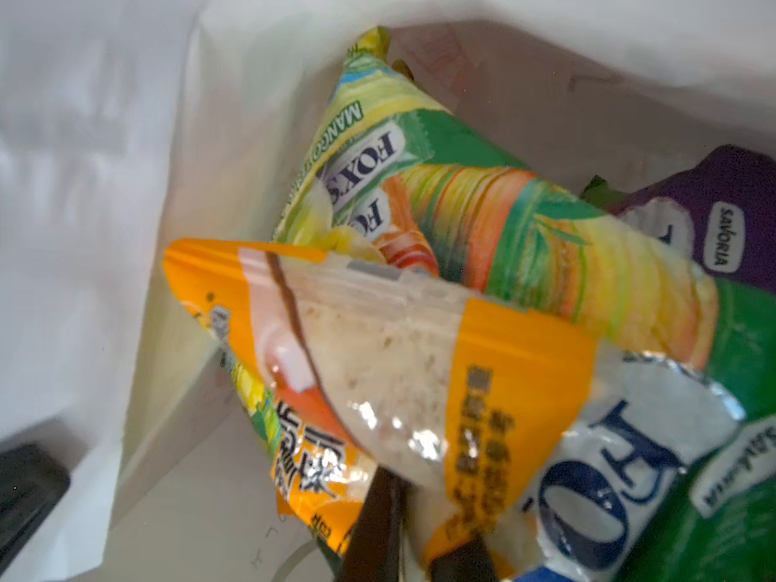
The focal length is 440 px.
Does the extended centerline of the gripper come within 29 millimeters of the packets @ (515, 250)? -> no
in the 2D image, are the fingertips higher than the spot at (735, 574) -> Yes.
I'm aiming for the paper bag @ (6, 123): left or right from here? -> Confirmed: left.
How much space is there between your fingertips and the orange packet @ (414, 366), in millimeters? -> 41 millimeters in a straight line.
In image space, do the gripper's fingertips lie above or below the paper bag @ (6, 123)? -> In the photo, the gripper's fingertips are below the paper bag @ (6, 123).
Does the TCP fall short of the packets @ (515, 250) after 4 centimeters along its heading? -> no
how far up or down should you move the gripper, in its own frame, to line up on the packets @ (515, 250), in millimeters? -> Shift 44 millimeters up.
